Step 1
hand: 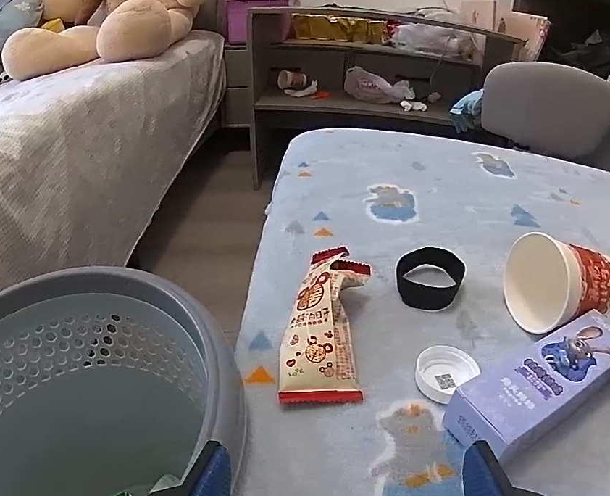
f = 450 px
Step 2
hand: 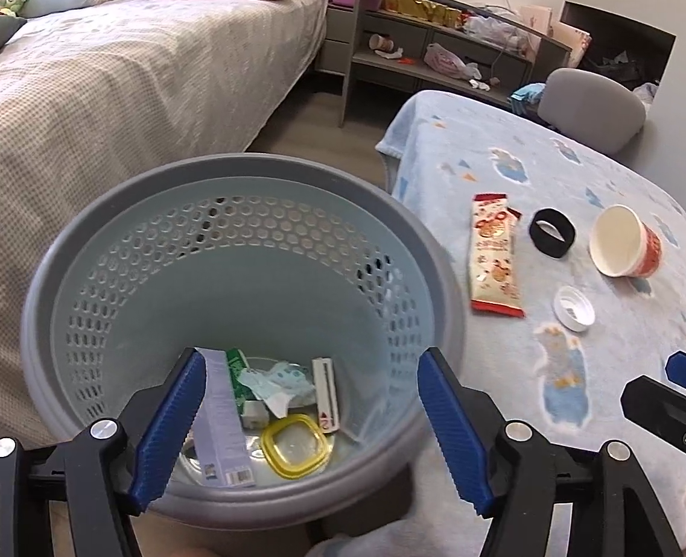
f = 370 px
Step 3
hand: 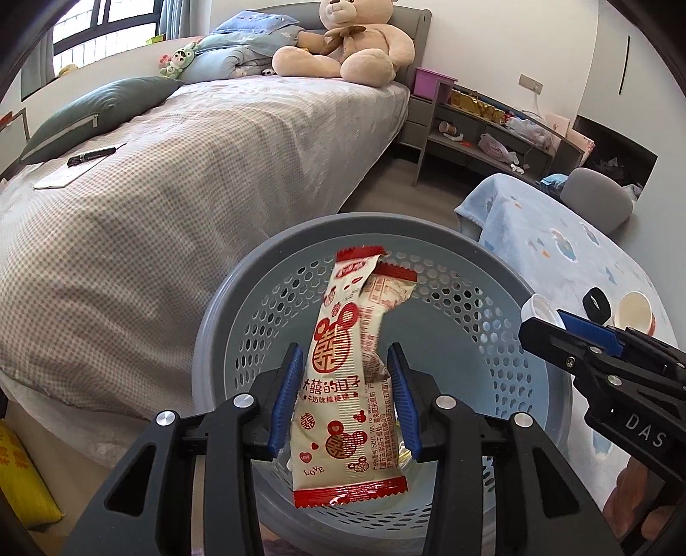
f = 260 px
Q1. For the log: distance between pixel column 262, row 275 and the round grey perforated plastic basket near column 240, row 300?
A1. 0.028 m

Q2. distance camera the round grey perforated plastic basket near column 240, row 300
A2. 0.170 m

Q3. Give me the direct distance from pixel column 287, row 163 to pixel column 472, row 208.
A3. 0.424 m

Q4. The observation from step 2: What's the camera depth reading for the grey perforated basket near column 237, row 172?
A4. 0.286 m

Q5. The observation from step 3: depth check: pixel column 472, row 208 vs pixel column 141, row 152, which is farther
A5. pixel column 472, row 208

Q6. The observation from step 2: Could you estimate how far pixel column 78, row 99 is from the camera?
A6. 0.321 m

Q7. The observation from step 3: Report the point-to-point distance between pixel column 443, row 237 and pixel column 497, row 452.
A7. 0.201 m

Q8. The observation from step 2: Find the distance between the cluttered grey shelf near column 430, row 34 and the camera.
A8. 1.309 m

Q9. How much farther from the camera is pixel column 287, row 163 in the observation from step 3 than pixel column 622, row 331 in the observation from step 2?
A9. 0.178 m

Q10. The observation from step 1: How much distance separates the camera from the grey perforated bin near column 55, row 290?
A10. 0.306 m

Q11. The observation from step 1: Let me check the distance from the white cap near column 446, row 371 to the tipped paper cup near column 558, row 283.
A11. 0.102 m

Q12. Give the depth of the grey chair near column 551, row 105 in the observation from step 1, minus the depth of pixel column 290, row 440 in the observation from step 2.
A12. 0.501 m

